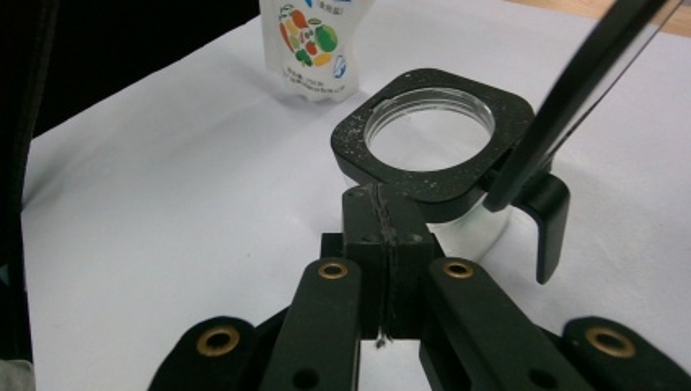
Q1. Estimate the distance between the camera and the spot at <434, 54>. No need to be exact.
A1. Around 34 centimeters.

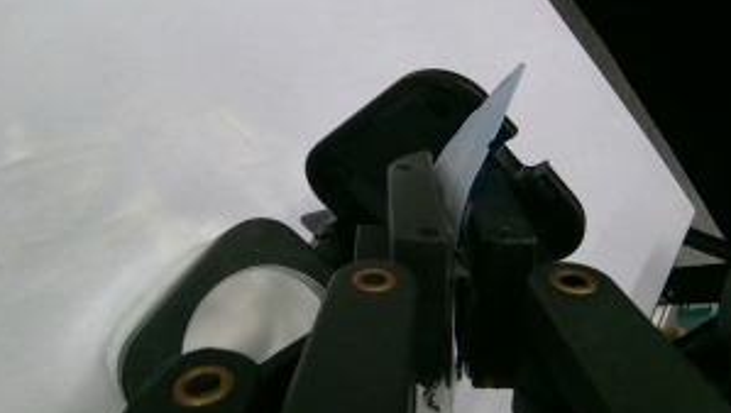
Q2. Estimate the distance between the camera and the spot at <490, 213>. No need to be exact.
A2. Around 9 centimeters.

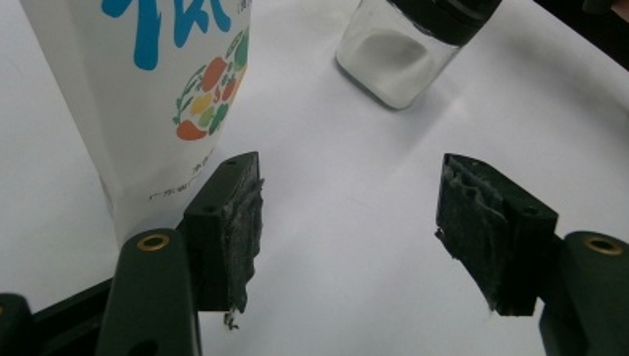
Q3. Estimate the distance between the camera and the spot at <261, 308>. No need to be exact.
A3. Around 16 centimeters.

